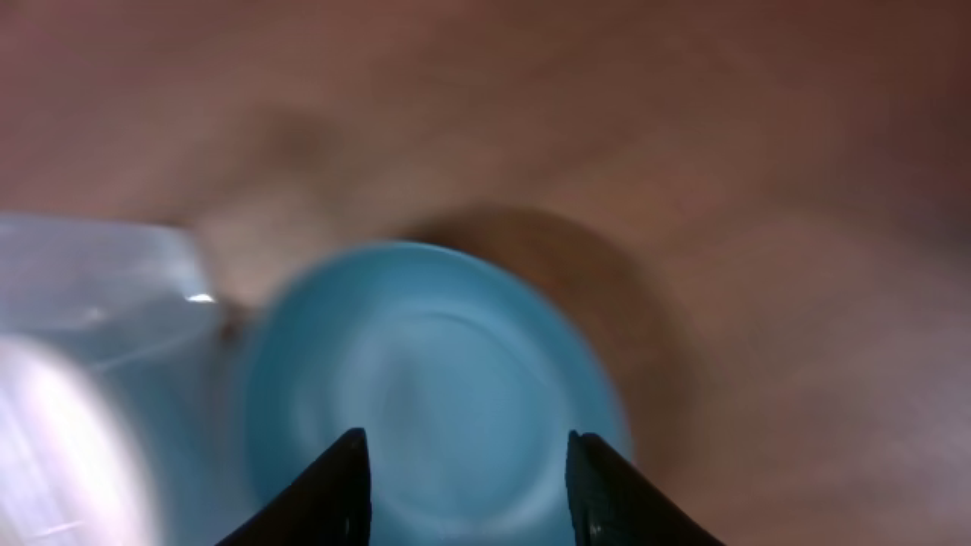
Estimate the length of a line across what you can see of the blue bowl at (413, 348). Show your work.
Real span ≈ 19.6 cm
Edge pixels: (240, 394), (615, 394)
Span in the image = 615 − 240 = 375 px
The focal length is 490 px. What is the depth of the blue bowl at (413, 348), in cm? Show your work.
Depth = focal length × real span ÷ span in the image = 490 × 19.6 ÷ 375 = 25.6 cm
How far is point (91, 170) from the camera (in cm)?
32.2
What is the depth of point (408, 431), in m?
0.284
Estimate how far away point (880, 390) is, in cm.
22.0
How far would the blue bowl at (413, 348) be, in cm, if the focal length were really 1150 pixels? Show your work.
Depth = focal length × real span ÷ span in the image = 1150 × 19.6 ÷ 375 = 60.1 cm
